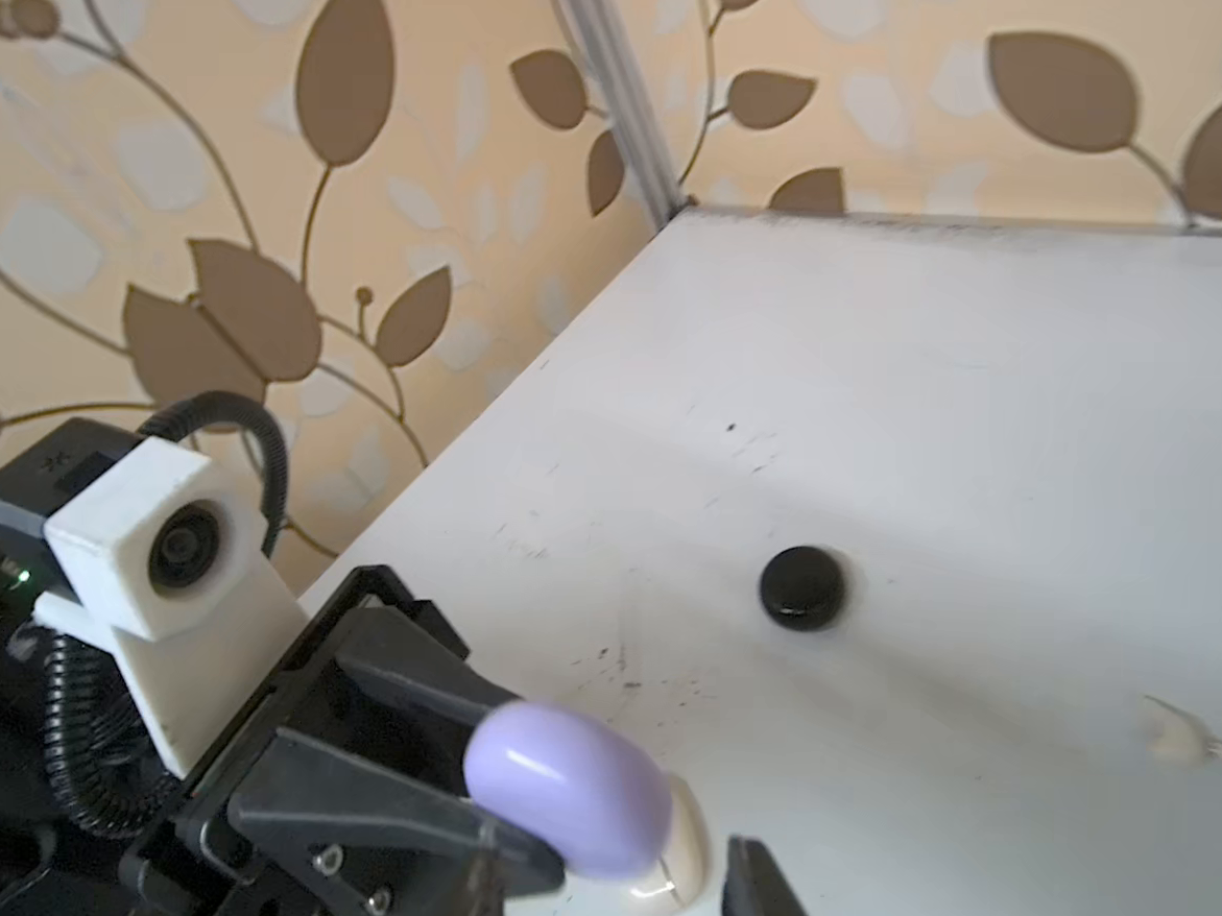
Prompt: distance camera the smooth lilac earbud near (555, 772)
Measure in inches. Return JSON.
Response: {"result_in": 6.0}

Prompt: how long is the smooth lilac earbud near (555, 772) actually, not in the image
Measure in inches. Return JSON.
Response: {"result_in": 1.9}

